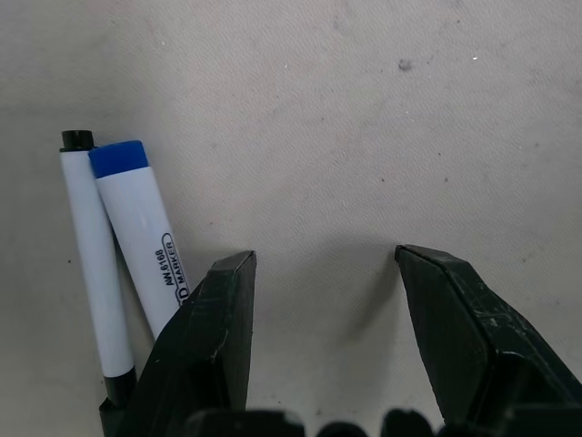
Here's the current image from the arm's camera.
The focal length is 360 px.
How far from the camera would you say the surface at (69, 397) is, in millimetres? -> Close to 113 millimetres.
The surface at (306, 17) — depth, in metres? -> Maybe 0.093 metres.
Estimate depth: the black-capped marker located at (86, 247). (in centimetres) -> About 9.5 centimetres.
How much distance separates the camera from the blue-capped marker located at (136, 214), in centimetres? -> Around 9.6 centimetres.
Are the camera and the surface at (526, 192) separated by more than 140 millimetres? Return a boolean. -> False
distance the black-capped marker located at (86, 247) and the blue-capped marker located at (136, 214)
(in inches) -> My estimate is 0.6 inches.
